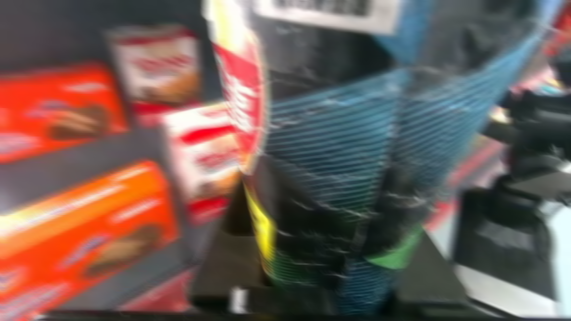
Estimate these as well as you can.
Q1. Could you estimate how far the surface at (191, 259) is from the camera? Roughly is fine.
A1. around 330 millimetres

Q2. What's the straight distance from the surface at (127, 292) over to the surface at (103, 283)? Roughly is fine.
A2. around 26 millimetres

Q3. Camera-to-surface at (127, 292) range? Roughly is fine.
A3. around 293 millimetres

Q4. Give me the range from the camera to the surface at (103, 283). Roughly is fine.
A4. around 293 millimetres

